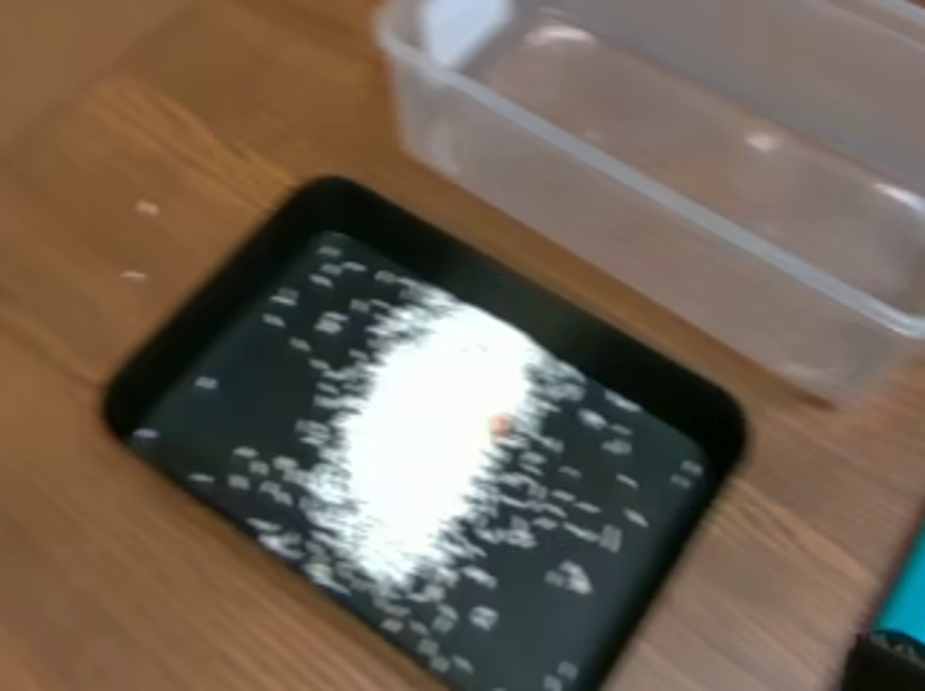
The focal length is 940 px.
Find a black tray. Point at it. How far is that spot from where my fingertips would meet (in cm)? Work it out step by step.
Where the fingertips would meet: at (391, 667), depth ~ 9.5 cm
Black tray: at (528, 666), depth ~ 41.5 cm
Ahead = object depth - fingertip depth = 41.5 - 9.5 = 32.0 cm
Right of the fingertips ~ 5.8 cm
Down from the fingertips ~ 11.3 cm
Distance = sqrt(ahead**2 + right**2 + down**2) = sqrt(32.0**2 + 5.8**2 + 11.3**2) = 34.4 cm
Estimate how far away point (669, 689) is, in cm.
40.9
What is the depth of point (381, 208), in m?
0.510
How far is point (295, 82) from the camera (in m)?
0.605
